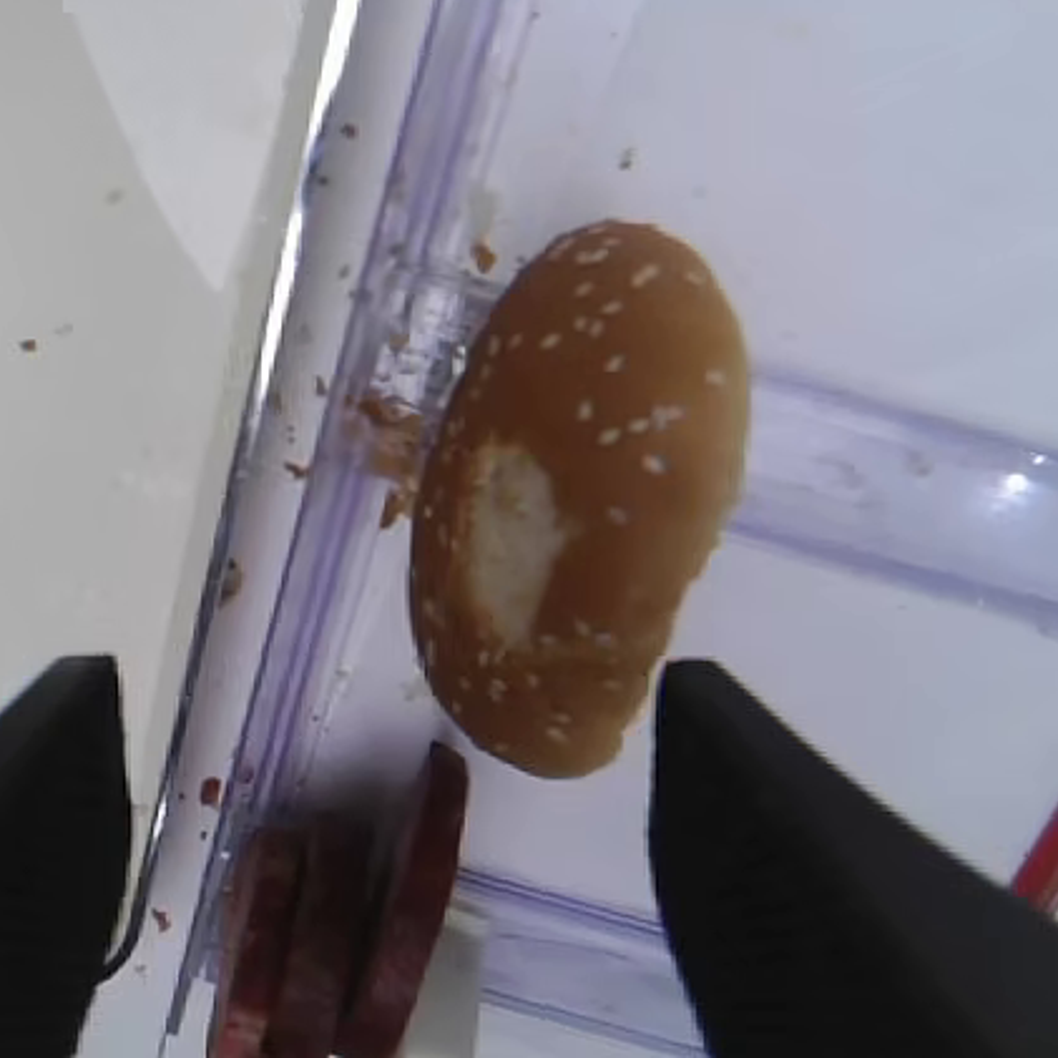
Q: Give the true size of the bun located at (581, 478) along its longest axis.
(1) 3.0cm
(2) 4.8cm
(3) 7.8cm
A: (3) 7.8cm
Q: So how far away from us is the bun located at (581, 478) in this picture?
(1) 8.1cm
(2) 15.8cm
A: (2) 15.8cm
